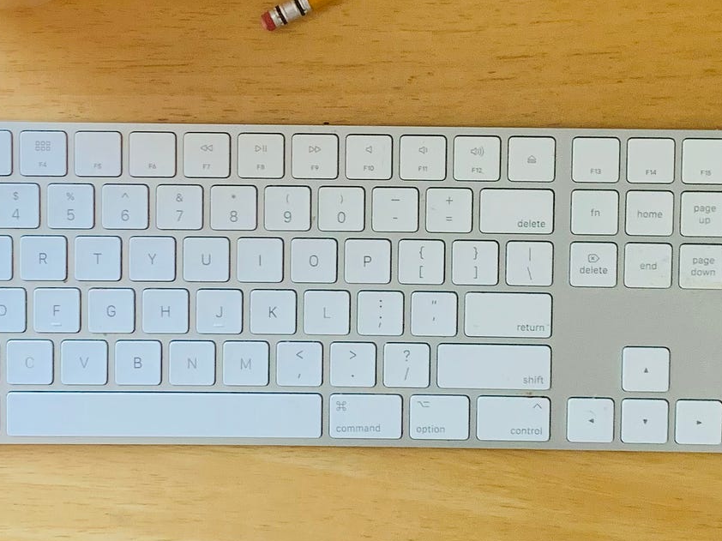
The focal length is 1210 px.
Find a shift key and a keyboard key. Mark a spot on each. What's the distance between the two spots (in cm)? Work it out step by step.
Shift key: pixel (494, 366), depth ~ 42.1 cm
Keyboard key: pixel (164, 414), depth ~ 42.2 cm
Offset in the image plane ~ 11.7 cm
Depth offset = 42.2 - 42.1 = 0.1 cm
Distance = sqrt(offset in the image plane**2 + depth offset**2) = sqrt(11.7**2 + 0.1**2) = 11.7 cm
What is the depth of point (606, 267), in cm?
41.9
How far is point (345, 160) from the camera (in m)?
0.42
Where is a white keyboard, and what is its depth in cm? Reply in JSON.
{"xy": [368, 285], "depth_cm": 42.1}
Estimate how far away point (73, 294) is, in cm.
42.1
